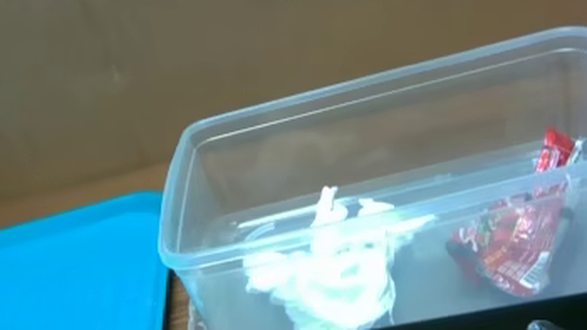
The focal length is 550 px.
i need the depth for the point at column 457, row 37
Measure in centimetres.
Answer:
Looks like 60.1 centimetres.
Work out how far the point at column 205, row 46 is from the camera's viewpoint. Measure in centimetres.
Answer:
I'd estimate 58.3 centimetres.
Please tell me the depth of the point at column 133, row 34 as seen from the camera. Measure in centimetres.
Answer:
Looks like 57.1 centimetres.
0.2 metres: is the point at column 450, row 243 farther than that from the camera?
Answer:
yes
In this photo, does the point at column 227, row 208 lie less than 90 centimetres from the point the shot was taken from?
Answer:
yes
